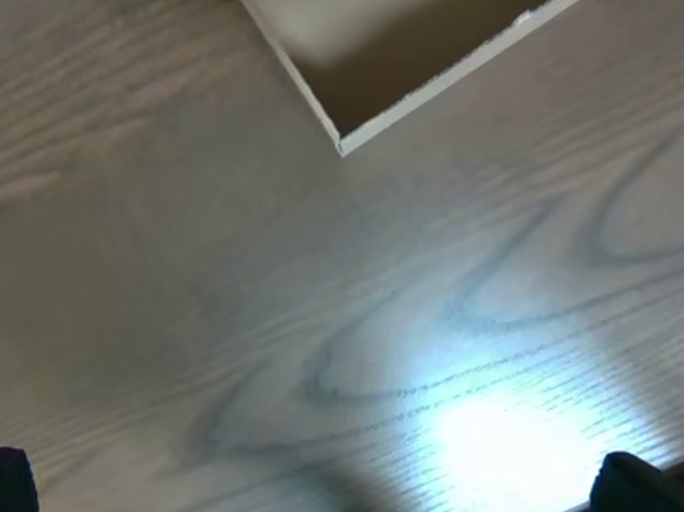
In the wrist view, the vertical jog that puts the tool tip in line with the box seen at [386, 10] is 2 inches up.
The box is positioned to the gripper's right.
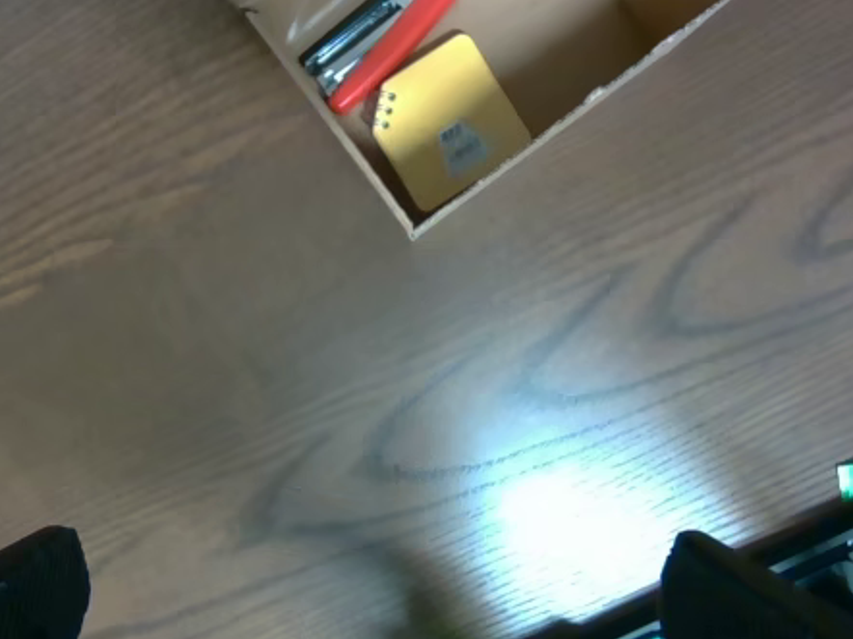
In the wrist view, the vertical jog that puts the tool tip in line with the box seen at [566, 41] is 3 inches up.
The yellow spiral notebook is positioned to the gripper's right.
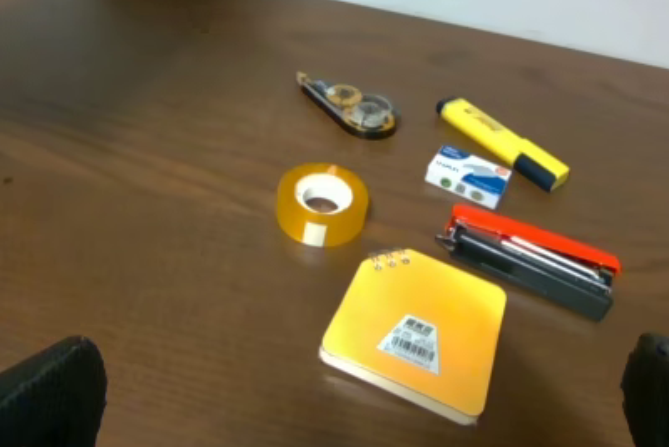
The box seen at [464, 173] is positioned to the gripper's right.
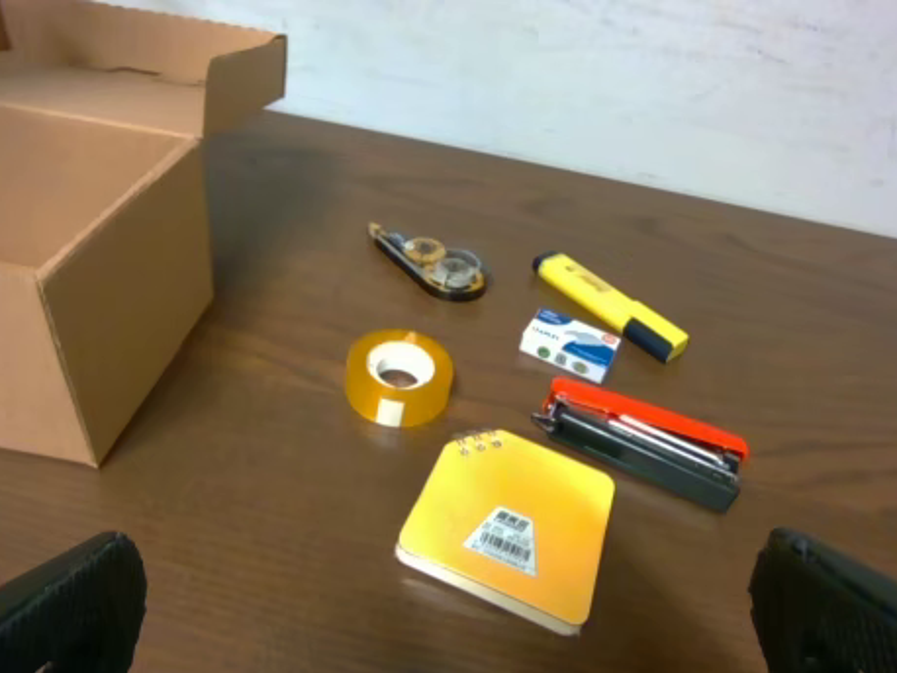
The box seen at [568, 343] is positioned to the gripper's right.
